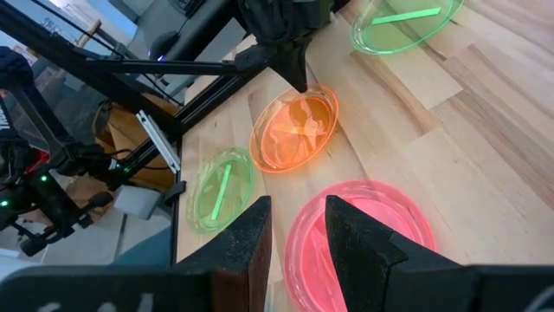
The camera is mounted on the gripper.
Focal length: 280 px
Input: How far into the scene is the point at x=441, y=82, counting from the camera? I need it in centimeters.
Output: Approx. 32.2 cm
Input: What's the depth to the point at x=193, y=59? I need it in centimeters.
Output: Approx. 83.8 cm
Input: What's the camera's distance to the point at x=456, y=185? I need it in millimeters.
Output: Approx. 262 mm
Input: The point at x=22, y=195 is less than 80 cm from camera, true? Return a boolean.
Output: True
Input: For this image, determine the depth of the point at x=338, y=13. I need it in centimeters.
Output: Approx. 51.5 cm
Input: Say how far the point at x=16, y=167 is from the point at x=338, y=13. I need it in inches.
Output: Approx. 25.6 in
